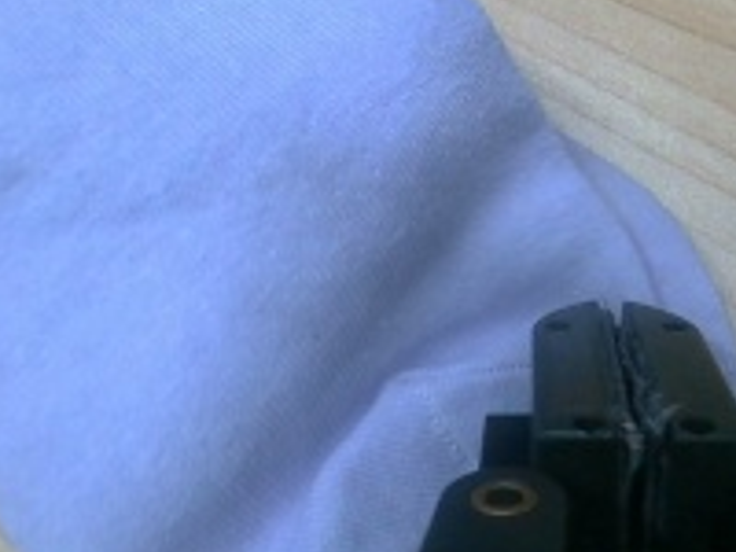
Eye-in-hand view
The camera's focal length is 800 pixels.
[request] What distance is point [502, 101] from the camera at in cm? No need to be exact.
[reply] 11
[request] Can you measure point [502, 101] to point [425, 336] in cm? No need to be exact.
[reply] 3
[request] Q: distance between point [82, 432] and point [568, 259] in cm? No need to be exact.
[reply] 6
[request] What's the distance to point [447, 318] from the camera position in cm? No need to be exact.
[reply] 10
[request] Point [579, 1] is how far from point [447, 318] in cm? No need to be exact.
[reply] 7
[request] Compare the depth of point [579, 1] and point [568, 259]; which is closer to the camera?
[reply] point [568, 259]
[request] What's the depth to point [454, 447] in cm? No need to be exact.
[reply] 10
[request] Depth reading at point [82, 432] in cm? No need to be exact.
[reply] 10
